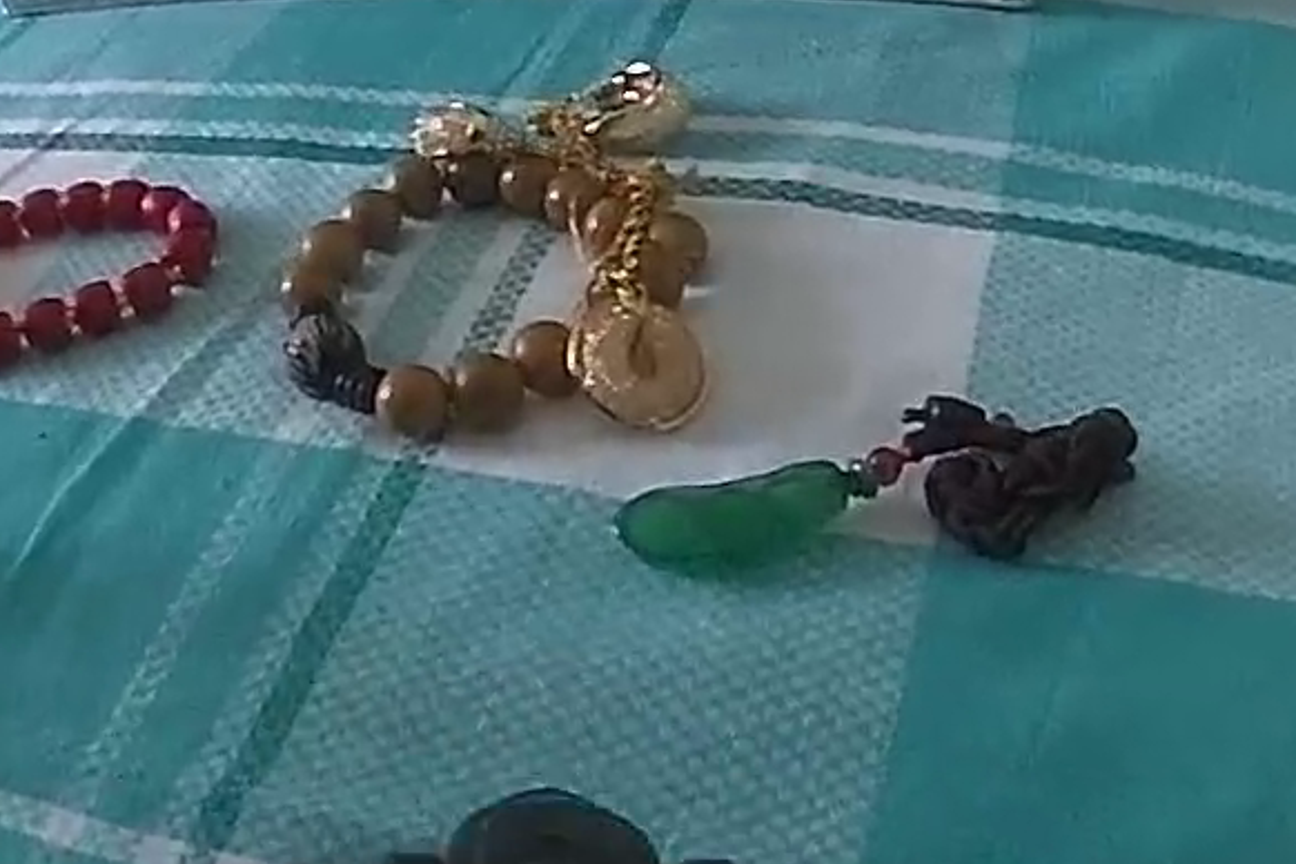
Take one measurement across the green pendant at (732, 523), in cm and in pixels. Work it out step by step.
Physical span ≈ 3.2 cm
Endpoints: (626, 543), (849, 502)
Span in pixels = √((849 - 626)² + (543 - 502)²) = 227 px
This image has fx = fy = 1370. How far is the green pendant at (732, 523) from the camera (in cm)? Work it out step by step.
Distance from the camera = focal length · physical span / span in pixels = 1370 · 3.2 / 227 = 19.3 cm
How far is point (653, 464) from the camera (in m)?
0.208
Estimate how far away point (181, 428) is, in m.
0.224
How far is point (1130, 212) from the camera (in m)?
0.237
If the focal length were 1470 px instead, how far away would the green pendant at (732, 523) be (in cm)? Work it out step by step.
Distance from the camera = focal length · physical span / span in pixels = 1470 · 3.2 / 227 = 20.7 cm
